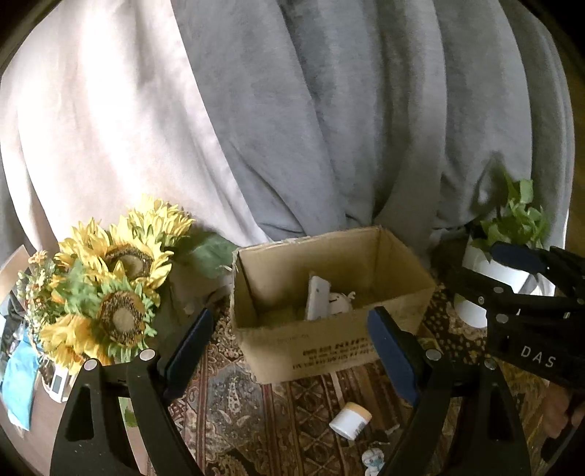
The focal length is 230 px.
Need the camera-distance difference: pixel x=358, y=155 minus pixel x=463, y=279. Roughly is fine.
Answer:
16 centimetres
how far between pixel x=415, y=202 and pixel x=449, y=194
Roughly is fine.
Answer:
14 centimetres
Depth-wise, which is further back, pixel x=108, y=193 or pixel x=449, y=194?
Answer:
pixel x=449, y=194
is the camera less than 60 centimetres away from pixel x=448, y=337
Answer yes or no.
Answer:
yes
Tell me the distance between the camera and pixel x=415, y=202. Roughly is fine.
Answer:
28 centimetres
Judging from the image, how far is pixel x=448, y=337 from pixel x=245, y=403? Roughly is fine.
Answer:
34 centimetres
